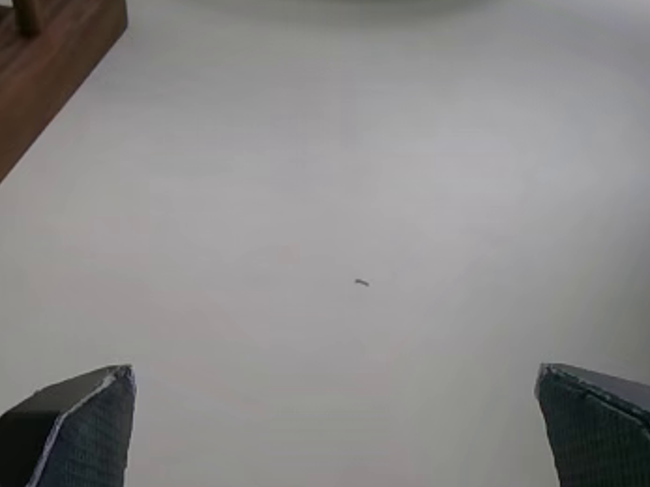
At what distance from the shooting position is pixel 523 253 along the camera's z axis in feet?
0.678

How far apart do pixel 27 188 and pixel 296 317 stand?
89 mm

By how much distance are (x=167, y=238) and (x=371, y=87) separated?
9.7 centimetres

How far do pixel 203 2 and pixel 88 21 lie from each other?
2.25 inches

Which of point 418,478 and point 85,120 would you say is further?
point 85,120

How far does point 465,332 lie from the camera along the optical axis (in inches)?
7.22

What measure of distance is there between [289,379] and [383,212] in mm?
65

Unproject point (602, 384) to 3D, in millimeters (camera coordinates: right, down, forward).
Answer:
(33, 17, 90)

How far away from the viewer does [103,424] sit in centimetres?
8.9

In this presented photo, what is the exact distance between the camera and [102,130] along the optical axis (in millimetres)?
229

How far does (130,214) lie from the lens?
20.3cm

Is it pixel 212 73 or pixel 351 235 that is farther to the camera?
pixel 212 73

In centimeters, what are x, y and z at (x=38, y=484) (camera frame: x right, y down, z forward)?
(-2.7, 2.2, 6.5)

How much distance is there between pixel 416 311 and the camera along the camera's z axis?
0.612ft

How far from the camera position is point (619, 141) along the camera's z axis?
0.830 feet

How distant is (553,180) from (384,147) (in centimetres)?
5.2

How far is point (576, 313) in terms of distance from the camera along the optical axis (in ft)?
0.631

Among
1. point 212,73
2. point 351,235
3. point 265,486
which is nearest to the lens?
point 265,486

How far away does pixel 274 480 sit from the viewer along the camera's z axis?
14.7 cm

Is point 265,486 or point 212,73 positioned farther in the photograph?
point 212,73

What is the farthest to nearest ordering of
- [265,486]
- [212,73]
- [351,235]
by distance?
[212,73] → [351,235] → [265,486]

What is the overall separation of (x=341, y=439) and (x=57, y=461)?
0.309 feet

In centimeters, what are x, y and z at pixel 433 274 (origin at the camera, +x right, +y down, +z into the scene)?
(2.8, 0.8, 19.7)
